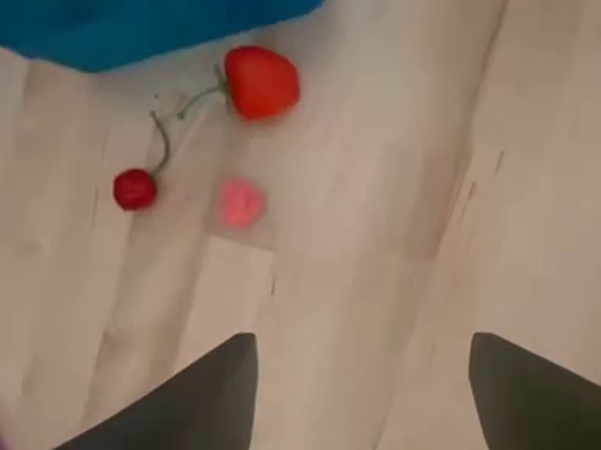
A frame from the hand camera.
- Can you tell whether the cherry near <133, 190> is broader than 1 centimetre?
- yes
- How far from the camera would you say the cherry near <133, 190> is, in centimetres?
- about 30.5 centimetres
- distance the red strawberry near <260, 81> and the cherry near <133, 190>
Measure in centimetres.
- about 10.0 centimetres
